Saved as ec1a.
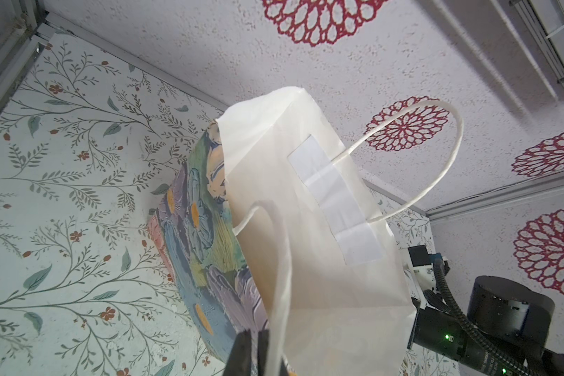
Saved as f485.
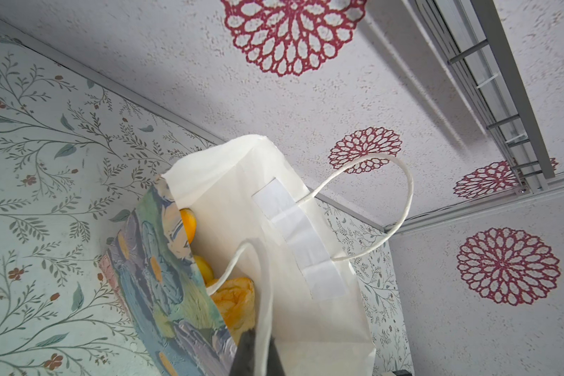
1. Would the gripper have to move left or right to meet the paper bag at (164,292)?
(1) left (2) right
1
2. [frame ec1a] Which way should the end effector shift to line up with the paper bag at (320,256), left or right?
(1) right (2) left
1
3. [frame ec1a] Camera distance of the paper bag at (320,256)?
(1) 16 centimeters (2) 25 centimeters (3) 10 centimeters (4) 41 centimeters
2
